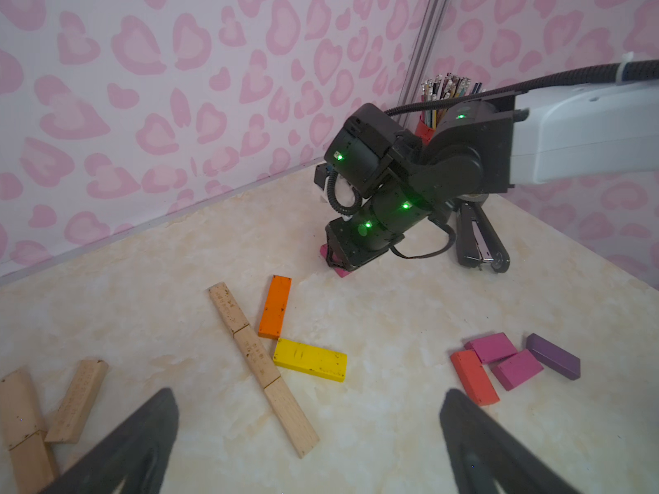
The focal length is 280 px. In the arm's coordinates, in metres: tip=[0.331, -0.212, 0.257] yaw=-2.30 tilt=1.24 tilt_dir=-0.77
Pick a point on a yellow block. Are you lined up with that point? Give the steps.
Yellow block: at (321, 362)
Going straight down, the gripper lands at: (286, 486)
Error right in the picture ≈ 0.037 m
Error up in the picture ≈ 0.111 m
Picture right, in the arm's axes = (cos(yaw), sin(yaw)) = (cos(-2.30), sin(-2.30)) = (-0.666, -0.746)
Picture up, in the arm's axes = (-sin(yaw), cos(yaw)) = (0.746, -0.666)
Move = error right * picture right + error up * picture up = 0.037 * (-0.666, -0.746) + 0.111 * (0.746, -0.666) = (0.058, -0.102) m
Goal = tip + move = (0.331, -0.212) + (0.058, -0.102) = (0.389, -0.314) m
Length of the move = sqrt(0.058^2 + (-0.102)^2) = 0.117 m
Lined up (within 0.02 m)? 0.117 >= 0.02, so no
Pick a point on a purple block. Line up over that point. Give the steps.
Purple block: at (549, 354)
Going straight down, the gripper lands at: (286, 486)
Error right in the picture ≈ 0.352 m
Error up in the picture ≈ 0.130 m
Picture right, in the arm's axes = (cos(yaw), sin(yaw)) = (cos(-2.30), sin(-2.30)) = (-0.666, -0.746)
Picture up, in the arm's axes = (-sin(yaw), cos(yaw)) = (0.746, -0.666)
Move = error right * picture right + error up * picture up = 0.352 * (-0.666, -0.746) + 0.130 * (0.746, -0.666) = (-0.137, -0.349) m
Goal = tip + move = (0.331, -0.212) + (-0.137, -0.349) = (0.194, -0.561) m
Length of the move = sqrt((-0.137)^2 + (-0.349)^2) = 0.375 m
Lined up to begin with (within 0.02 m)? 0.375 >= 0.02, so no
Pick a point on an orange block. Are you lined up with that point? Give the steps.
Orange block: at (475, 379)
Going straight down, the gripper lands at: (286, 486)
Error right in the picture ≈ 0.231 m
Error up in the picture ≈ 0.096 m
Picture right, in the arm's axes = (cos(yaw), sin(yaw)) = (cos(-2.30), sin(-2.30)) = (-0.666, -0.746)
Picture up, in the arm's axes = (-sin(yaw), cos(yaw)) = (0.746, -0.666)
Move = error right * picture right + error up * picture up = 0.231 * (-0.666, -0.746) + 0.096 * (0.746, -0.666) = (-0.082, -0.236) m
Goal = tip + move = (0.331, -0.212) + (-0.082, -0.236) = (0.249, -0.448) m
Length of the move = sqrt((-0.082)^2 + (-0.236)^2) = 0.250 m
Lined up (within 0.02 m)? 0.250 >= 0.02, so no
